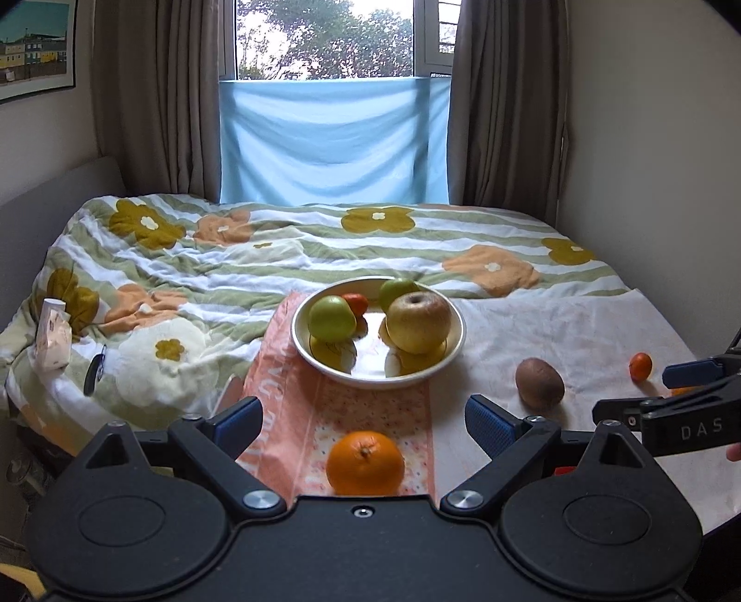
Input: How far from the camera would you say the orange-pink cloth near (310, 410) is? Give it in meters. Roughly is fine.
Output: 0.34
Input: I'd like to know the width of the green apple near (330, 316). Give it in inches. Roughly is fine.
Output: 2
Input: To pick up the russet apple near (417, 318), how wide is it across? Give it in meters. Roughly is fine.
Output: 0.07
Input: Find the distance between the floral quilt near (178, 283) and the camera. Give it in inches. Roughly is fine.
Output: 37
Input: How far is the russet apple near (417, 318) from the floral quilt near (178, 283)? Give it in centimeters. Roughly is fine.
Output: 86
